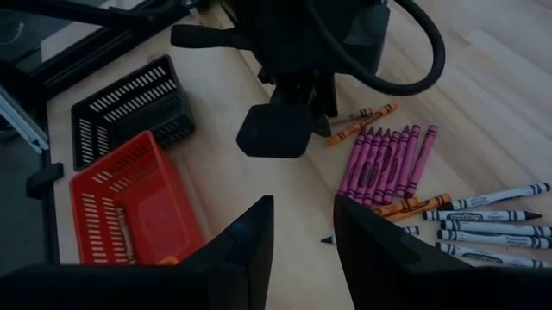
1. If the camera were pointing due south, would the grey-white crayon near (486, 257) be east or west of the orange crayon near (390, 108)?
west
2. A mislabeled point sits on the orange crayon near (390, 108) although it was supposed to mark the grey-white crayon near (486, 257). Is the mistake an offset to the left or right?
left
